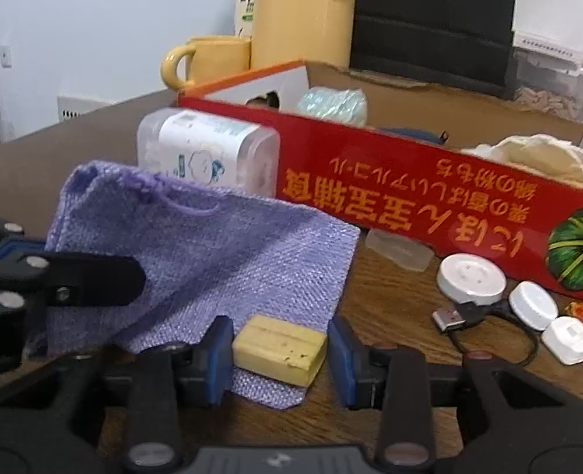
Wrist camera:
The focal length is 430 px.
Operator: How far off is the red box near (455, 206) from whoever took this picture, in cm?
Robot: 23.8cm
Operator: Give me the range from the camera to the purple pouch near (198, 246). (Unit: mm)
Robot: 168mm
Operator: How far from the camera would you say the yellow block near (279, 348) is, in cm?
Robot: 14.1cm
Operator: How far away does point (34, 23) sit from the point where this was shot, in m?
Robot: 1.111m
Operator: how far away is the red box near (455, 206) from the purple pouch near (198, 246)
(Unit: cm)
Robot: 15.0cm
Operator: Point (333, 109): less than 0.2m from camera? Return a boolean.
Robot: False
